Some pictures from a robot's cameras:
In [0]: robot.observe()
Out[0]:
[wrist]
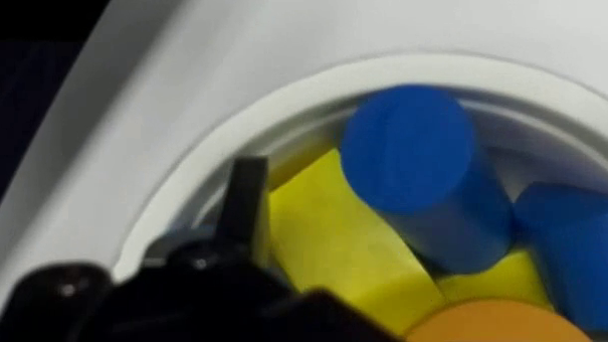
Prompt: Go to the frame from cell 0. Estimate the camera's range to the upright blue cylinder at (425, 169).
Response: 15.6 centimeters

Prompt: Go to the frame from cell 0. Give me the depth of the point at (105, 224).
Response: 24.1 centimeters

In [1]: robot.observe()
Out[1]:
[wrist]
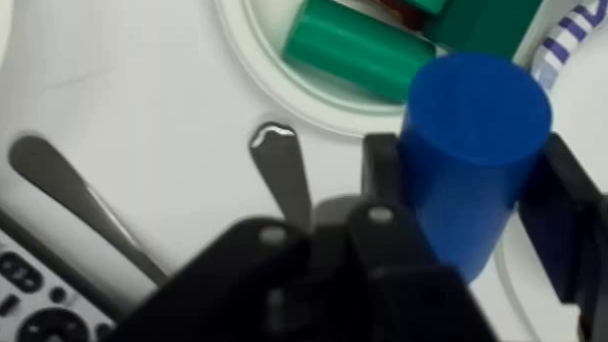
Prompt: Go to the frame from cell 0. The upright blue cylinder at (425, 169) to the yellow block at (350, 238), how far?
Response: 4.0 centimeters

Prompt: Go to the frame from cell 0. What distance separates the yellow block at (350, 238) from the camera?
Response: 18.9 centimeters

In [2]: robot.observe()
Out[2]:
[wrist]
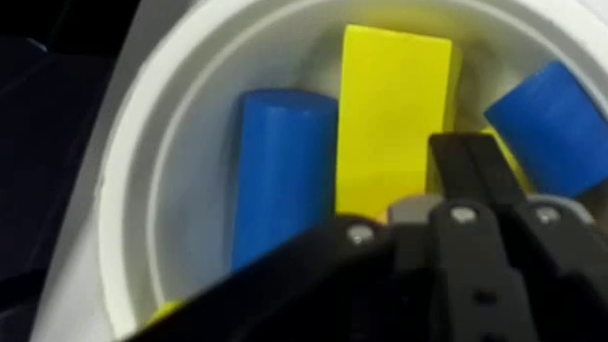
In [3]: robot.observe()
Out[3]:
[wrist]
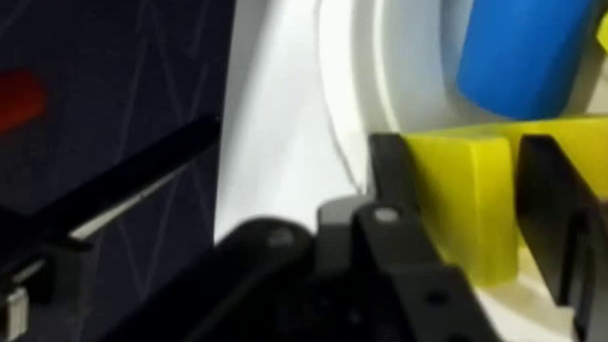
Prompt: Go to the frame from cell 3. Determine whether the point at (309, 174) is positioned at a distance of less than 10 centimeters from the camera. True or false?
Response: false

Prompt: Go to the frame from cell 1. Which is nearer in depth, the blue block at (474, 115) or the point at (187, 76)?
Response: the blue block at (474, 115)

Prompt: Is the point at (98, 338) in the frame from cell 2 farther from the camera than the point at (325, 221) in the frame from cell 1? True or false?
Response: true

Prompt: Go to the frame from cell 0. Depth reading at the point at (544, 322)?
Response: 18.5 centimeters

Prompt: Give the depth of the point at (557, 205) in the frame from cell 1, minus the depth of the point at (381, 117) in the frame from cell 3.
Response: -3.8 centimeters

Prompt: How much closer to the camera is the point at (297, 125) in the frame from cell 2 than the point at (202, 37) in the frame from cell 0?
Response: 3.1 centimeters

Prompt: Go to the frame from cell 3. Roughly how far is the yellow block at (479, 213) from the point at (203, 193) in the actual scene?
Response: 102.5 centimeters

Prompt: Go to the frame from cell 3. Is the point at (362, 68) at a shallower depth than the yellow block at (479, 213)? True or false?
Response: false

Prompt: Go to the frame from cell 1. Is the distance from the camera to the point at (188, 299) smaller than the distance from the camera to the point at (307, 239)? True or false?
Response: true

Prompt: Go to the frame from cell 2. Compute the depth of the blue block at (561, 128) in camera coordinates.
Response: 17.7 centimeters

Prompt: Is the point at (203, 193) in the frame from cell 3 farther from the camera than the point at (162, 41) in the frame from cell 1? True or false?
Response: true

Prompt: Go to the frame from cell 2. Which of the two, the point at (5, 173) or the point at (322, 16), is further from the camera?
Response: the point at (5, 173)

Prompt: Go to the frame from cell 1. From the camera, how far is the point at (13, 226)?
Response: 31.7 centimeters

